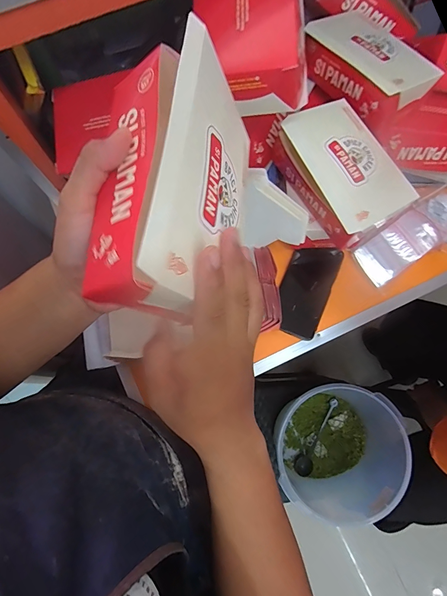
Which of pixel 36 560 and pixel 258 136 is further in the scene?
pixel 258 136

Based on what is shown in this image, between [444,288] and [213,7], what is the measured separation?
993mm

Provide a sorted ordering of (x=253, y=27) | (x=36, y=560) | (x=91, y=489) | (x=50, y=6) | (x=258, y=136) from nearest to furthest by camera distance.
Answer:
(x=36, y=560), (x=91, y=489), (x=50, y=6), (x=253, y=27), (x=258, y=136)

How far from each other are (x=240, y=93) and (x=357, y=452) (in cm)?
76.1

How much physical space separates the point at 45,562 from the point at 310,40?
637 mm

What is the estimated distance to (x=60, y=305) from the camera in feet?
0.904

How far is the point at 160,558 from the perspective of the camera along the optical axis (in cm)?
23.2

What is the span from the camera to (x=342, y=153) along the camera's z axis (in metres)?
0.439

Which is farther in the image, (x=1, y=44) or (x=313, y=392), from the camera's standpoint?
(x=313, y=392)

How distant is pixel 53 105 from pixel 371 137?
0.426m

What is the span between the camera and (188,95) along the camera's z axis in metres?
0.210

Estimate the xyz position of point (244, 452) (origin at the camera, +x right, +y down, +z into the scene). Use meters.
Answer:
(0.017, 0.127, 0.271)

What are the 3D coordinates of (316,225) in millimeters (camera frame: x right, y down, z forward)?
(139, -107, 500)

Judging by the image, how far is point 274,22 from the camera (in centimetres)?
40.9

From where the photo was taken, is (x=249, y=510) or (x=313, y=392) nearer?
(x=249, y=510)

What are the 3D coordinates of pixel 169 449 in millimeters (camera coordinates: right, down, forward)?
(-60, 168, 365)

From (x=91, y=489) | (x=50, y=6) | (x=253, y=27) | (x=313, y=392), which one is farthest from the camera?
(x=313, y=392)

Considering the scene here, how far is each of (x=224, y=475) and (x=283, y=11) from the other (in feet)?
1.653

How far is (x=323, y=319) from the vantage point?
1.740 feet

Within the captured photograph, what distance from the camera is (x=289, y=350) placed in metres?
0.520

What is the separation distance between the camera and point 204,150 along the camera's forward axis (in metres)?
0.226

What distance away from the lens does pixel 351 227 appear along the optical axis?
0.424 metres

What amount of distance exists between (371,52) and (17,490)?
631 millimetres
